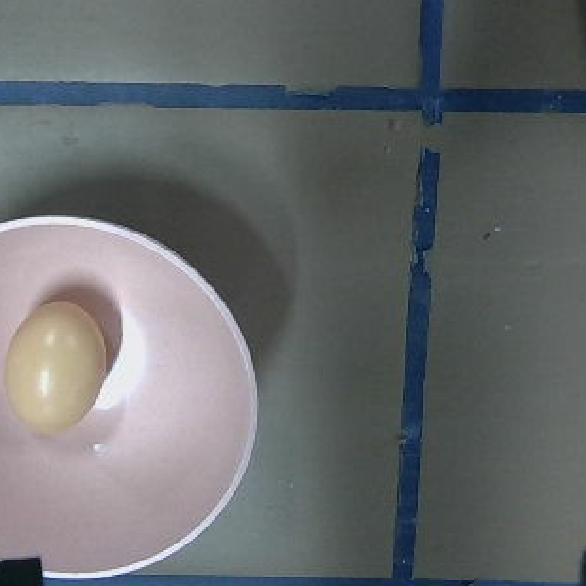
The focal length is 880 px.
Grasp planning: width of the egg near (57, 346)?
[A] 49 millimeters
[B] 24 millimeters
[A]
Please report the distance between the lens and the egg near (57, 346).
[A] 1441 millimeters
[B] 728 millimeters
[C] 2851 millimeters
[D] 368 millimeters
[D]
